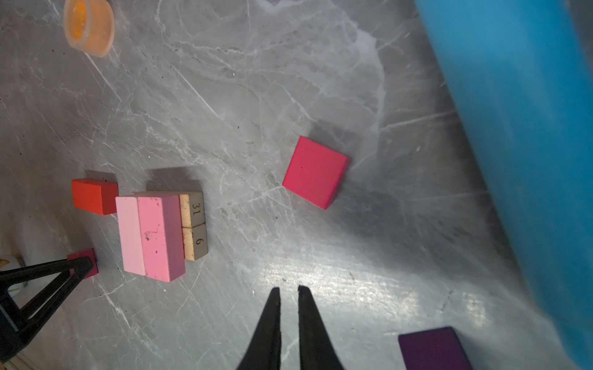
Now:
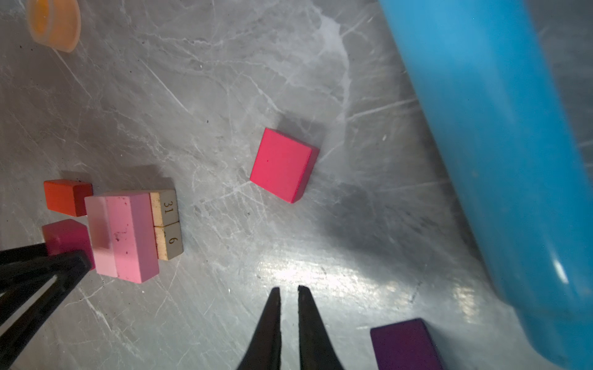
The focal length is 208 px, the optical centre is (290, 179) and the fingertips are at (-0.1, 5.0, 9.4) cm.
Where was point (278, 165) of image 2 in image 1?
[313, 172]
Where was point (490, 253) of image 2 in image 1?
[529, 264]
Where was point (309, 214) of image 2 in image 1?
[339, 220]
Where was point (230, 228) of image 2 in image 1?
[257, 232]
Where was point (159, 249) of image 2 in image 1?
[186, 250]
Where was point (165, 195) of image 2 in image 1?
[193, 197]
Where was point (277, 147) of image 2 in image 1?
[311, 154]
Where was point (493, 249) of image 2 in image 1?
[535, 261]
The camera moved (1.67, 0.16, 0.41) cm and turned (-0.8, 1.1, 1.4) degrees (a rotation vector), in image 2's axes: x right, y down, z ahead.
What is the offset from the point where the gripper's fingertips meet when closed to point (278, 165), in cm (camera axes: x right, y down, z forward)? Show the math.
Same point in image 1: (313, 172)
Lens distortion: small
With the camera's turn undone = (313, 172) rotated by (0.8, -1.1, -1.4) degrees = (309, 169)
Disparity in x = 309 − 278 = 31 px
Pixels from centre = 309 − 290 = 19 px
Depth = (focal length × move right − pixels from centre × move ahead) / disparity = (208 × 1.67 − 19 × 0.41) / 31 = (347.36 − 7.79) / 31 = 339.57 / 31 = 11.0 cm
Right of the camera = (x − centre x) × depth / focal length = (278 − 290) × 11.0 / 208 = -0.6 cm
Down from the camera = (y − centre y) × depth / focal length = (165 − 179) × 11.0 / 208 = -0.7 cm
From the fingertips = (right, down, depth) − fingertips = (-0.6, -0.7, 11.0) − (-0.1, 5.0, 9.4) = (-0.5, -5.7, 1.6) cm
Is that point where the fingertips would close? no
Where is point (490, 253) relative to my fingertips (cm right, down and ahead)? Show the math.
Same point in image 1: (529, 264)
Lens distortion: small
With the camera's turn undone = (529, 264) rotated by (0.8, -1.1, -1.4) degrees = (521, 253)
Disparity in x = 521 − 490 = 31 px
Pixels from centre = 521 − 290 = 231 px
Depth = (focal length × move right − pixels from centre × move ahead) / disparity = (208 × 1.67 − 231 × 0.41) / 31 = (347.36 − 94.71) / 31 = 252.65 / 31 = 8.2 cm
Right of the camera ≈ 8.0 cm
Down from the camera ≈ 2.7 cm
From the fingertips = (right, down, depth) − fingertips = (8.0, 2.7, 8.2) − (-0.1, 5.0, 9.4) = (8.1, -2.3, -1.2) cm
Is that point where the fingertips would close? no
